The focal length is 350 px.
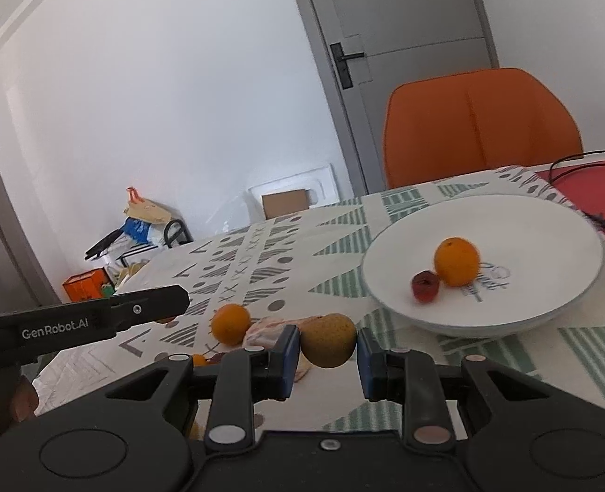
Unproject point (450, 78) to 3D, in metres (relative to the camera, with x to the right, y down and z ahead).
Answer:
(0.346, -0.402, 0.714)

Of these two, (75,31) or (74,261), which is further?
(74,261)

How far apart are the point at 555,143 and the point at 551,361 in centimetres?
64.7

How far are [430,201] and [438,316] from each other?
240mm

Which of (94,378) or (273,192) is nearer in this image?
(94,378)

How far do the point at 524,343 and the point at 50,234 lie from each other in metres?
2.940

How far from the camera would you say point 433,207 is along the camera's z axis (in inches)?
13.57

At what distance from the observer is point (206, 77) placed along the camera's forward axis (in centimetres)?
161.9

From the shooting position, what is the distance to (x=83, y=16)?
1.500 m

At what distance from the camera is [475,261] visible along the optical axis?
0.852 feet

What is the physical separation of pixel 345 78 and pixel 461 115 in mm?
976

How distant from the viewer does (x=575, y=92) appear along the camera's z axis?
79.9 cm

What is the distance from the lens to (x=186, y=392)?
3.17 inches

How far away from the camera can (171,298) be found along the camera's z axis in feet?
0.552

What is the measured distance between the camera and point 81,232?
7.093ft

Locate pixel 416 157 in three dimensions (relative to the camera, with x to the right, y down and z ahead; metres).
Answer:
(0.237, -0.188, 0.691)

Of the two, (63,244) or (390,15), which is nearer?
(390,15)

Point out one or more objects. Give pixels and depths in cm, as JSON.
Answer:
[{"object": "brownish fruit", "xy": [328, 339], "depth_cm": 12.6}, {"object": "white plate", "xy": [555, 232], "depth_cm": 25.2}, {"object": "counter", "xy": [578, 362], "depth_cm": 16.1}]
